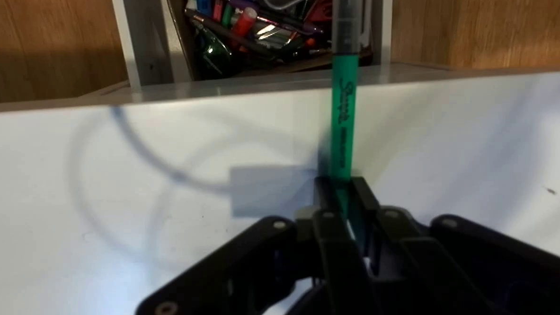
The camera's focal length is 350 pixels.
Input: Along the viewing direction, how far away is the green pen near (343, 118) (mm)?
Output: 156 millimetres
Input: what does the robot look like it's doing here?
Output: it seems to be moving a pen or marker to or from an open drawer full of stationery.
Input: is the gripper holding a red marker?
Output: no, the one it's holding is green
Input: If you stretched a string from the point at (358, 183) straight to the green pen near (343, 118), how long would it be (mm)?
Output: 30 millimetres
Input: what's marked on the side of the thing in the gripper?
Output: there's small dark lettering printed along its side.
